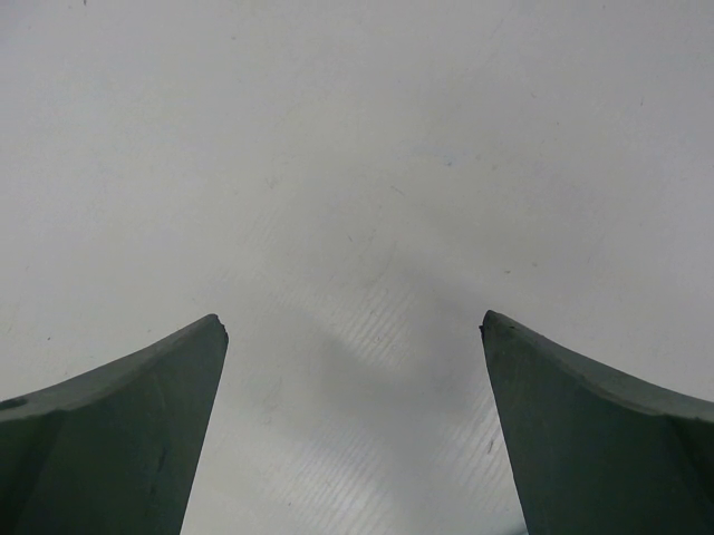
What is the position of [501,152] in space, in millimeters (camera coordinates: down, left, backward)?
(-77, -90, -274)

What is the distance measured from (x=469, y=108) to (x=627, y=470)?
255 millimetres

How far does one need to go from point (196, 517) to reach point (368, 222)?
210mm

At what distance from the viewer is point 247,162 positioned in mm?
299

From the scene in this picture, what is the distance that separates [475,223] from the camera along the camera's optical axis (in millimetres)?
269

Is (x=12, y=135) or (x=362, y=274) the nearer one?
(x=362, y=274)

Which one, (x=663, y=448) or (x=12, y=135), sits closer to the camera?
(x=663, y=448)

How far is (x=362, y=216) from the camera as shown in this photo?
28.0 centimetres

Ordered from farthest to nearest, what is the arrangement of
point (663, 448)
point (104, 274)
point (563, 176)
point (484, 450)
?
point (104, 274)
point (563, 176)
point (484, 450)
point (663, 448)

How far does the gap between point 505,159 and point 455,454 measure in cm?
18.1

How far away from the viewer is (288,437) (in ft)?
0.862

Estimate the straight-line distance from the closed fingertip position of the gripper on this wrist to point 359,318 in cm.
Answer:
12.0

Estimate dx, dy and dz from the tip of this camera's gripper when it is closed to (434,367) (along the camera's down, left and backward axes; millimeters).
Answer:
(38, -46, -108)

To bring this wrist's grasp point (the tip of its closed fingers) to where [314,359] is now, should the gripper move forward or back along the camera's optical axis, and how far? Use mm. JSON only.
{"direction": "forward", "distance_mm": 119}

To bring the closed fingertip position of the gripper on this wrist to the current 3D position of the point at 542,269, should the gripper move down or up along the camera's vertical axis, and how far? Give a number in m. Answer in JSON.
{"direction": "up", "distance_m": 0.020}

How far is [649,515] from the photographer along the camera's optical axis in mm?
68

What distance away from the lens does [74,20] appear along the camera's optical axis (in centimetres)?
34.3

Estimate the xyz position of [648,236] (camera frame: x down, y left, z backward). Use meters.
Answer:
(-0.022, -0.170, -0.253)

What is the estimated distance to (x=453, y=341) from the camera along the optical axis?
0.259 m

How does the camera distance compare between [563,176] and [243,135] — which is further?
[243,135]

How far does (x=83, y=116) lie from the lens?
1.069ft

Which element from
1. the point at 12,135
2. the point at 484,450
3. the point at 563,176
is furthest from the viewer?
the point at 12,135

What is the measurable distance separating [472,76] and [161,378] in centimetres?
27.0

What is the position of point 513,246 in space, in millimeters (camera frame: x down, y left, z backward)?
(-16, -94, -263)

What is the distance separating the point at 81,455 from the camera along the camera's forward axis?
2.88 inches

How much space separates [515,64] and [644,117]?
0.086m

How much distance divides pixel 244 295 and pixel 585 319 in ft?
0.681
